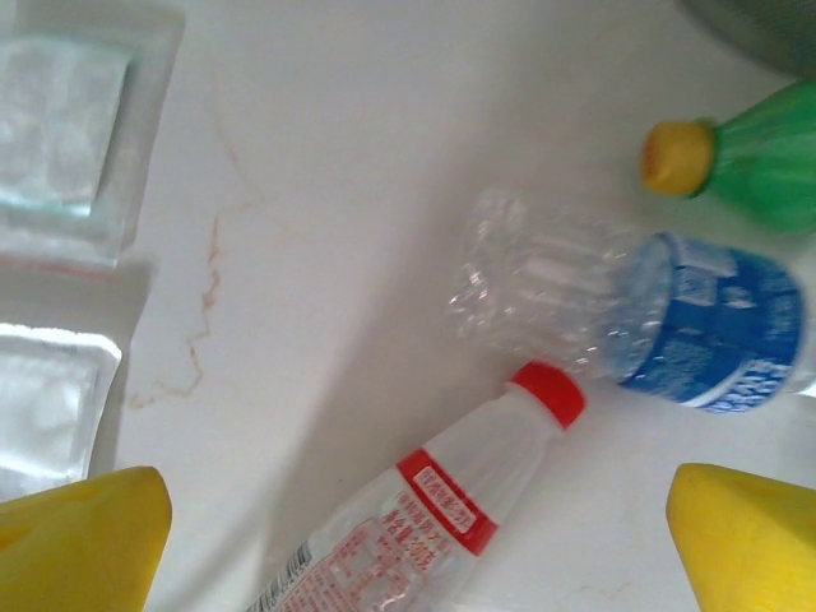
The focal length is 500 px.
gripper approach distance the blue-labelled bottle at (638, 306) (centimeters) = 9.0
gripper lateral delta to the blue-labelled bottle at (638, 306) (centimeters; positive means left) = -7.9
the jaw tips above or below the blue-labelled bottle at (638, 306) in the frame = below
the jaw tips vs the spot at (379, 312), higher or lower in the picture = lower
